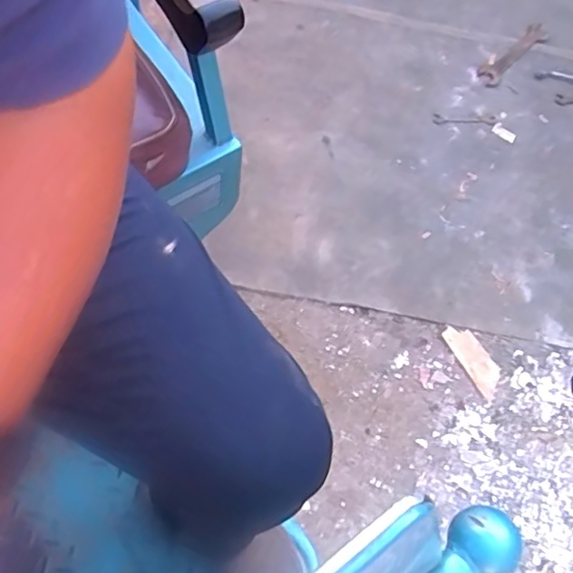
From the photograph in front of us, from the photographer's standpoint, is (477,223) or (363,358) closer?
(363,358)

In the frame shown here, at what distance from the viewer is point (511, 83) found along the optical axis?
1.41m

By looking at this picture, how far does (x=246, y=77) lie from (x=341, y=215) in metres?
0.40

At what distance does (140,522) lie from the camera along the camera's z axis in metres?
0.77

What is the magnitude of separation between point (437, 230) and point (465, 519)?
84.9cm

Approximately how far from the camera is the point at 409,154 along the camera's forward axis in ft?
4.33

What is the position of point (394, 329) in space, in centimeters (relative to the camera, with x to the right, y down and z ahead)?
(21.5, 8.6, 117.3)

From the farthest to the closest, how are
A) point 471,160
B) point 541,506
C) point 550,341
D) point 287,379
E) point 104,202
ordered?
point 471,160
point 550,341
point 541,506
point 287,379
point 104,202

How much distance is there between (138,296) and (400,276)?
90.9 centimetres

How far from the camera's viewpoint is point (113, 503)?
0.77 meters

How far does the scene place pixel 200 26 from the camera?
467 millimetres

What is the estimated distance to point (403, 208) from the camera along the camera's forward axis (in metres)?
1.26

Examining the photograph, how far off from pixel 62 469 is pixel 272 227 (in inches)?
24.55

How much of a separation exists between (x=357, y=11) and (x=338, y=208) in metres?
0.58

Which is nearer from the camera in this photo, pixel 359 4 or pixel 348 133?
pixel 348 133

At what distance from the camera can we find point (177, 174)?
566 mm

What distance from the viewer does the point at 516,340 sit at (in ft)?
3.85

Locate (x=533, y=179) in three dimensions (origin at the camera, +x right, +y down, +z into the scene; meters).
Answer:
(0.548, -0.236, 1.309)

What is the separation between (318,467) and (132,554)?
0.48 m

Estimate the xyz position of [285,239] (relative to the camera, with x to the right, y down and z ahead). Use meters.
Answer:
(-0.003, -0.094, 1.194)

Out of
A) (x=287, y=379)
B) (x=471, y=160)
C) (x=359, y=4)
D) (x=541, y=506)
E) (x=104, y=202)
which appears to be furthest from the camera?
(x=359, y=4)

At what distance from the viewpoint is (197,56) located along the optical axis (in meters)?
0.51
